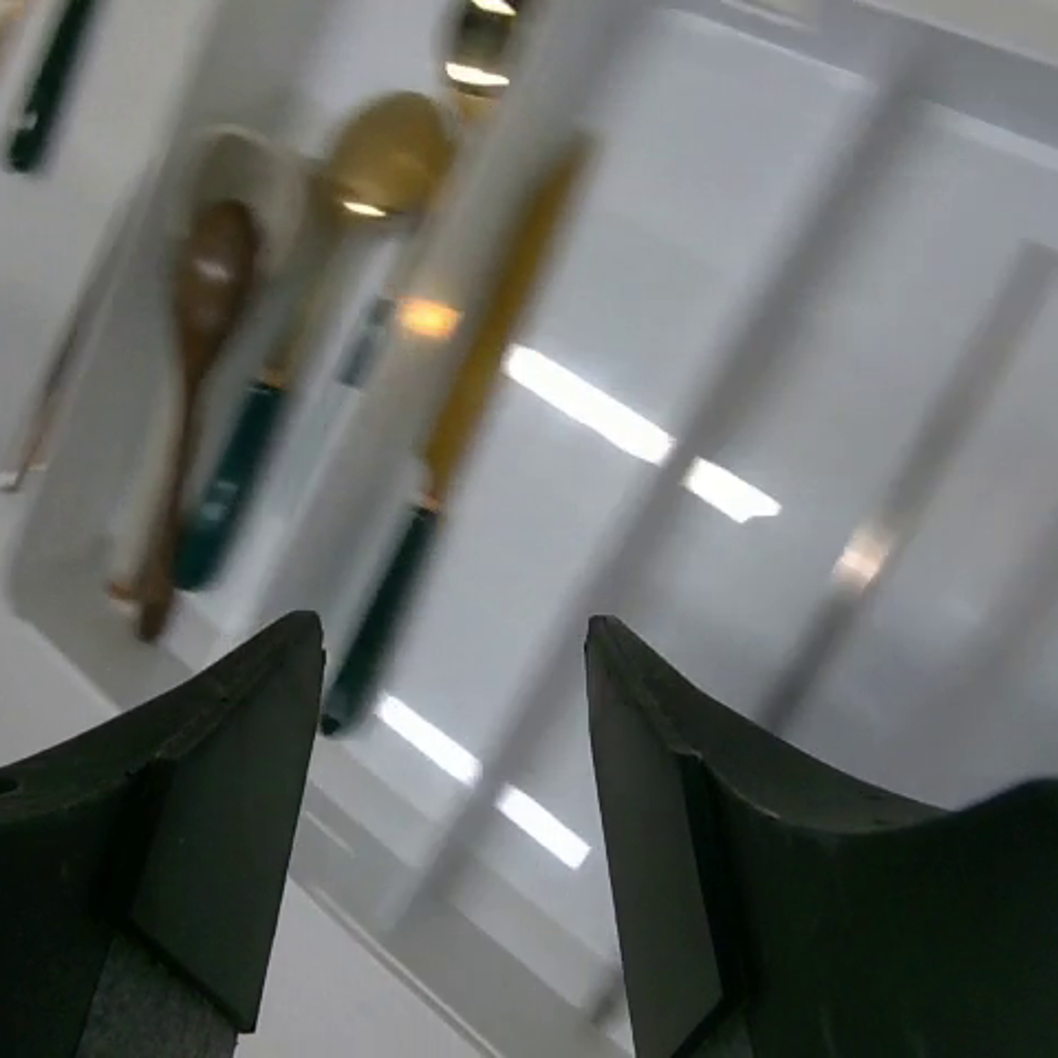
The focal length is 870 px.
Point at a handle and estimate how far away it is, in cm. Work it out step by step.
Position in the image: (355, 688)
Endpoints: (335, 736), (426, 508)
Size in the image = √((426 - 335)² + (736 - 508)²) = 245 px
Actual size ≈ 8.1 cm
Depth = focal length × actual size / size in the image = 870 × 8.1 / 245 = 28.8 cm
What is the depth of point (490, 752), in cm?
26.1
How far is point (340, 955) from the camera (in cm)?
29.1
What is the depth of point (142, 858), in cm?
7.4
